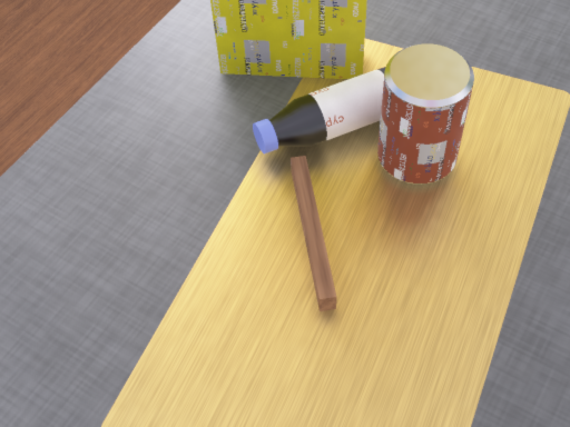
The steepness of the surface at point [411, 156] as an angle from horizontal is 90°.
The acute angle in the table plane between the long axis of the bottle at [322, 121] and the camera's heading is 69°.
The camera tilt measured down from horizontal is 54°.
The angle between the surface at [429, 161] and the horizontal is 90°.
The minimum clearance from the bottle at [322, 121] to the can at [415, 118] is 0.6 cm.
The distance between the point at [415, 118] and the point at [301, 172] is 11.9 cm.
